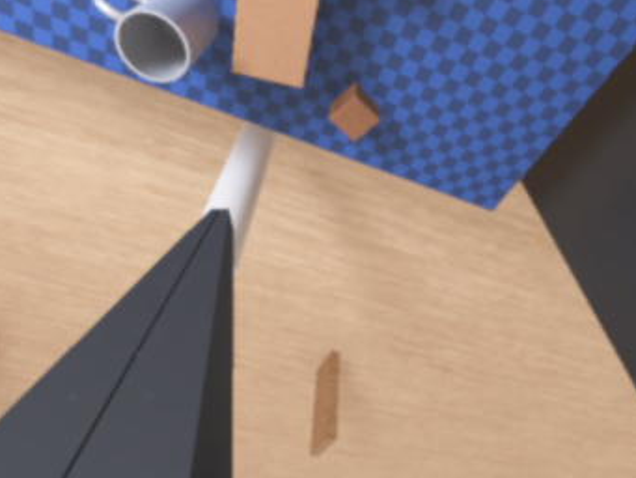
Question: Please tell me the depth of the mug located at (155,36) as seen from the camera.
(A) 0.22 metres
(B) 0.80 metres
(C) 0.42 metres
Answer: (C) 0.42 metres

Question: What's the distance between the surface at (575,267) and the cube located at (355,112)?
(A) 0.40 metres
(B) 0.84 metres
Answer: (A) 0.40 metres

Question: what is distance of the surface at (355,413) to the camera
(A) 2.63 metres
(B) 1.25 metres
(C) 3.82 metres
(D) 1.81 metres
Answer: (A) 2.63 metres

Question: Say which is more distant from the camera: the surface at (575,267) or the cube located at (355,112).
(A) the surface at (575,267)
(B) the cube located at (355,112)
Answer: (A) the surface at (575,267)

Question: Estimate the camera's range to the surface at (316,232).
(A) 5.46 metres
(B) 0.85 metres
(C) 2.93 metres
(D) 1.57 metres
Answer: (D) 1.57 metres

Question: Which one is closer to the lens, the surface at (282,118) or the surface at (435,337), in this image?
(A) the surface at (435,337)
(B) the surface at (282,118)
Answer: (B) the surface at (282,118)

